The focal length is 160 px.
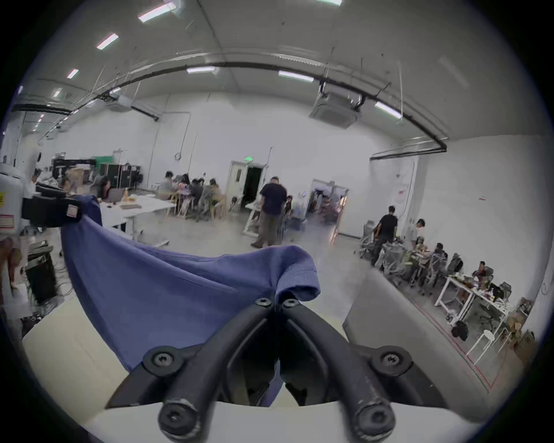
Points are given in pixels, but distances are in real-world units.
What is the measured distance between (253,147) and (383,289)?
6.740 m

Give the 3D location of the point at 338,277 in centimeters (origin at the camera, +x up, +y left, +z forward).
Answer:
(-114.5, -127.4, 309.7)

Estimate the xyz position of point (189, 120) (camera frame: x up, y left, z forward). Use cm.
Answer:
(474.5, 407.2, 600.4)

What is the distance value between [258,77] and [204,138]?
3480 mm

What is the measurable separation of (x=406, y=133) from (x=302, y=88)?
4.761 m

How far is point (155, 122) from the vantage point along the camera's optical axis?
5.936 metres

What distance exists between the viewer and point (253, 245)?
367.2cm

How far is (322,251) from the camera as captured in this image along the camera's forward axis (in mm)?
4439

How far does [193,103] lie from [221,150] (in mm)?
3062

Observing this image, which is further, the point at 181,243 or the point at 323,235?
the point at 323,235

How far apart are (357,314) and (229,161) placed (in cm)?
686.8

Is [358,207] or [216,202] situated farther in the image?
[358,207]

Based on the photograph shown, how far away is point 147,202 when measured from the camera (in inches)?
84.73

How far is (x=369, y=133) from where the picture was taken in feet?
19.870

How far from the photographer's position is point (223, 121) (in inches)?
238.86

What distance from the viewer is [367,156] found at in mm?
6291

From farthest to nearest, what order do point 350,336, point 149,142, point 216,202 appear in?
point 149,142 → point 216,202 → point 350,336

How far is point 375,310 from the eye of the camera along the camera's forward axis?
80.2 cm

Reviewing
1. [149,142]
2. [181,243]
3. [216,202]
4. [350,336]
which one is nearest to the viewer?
[350,336]

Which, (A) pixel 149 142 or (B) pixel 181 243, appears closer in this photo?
(B) pixel 181 243

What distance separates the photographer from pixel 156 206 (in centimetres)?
210.7

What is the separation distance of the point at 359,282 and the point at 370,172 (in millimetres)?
5501

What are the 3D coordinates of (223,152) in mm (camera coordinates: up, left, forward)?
(2966, 2279, 6364)
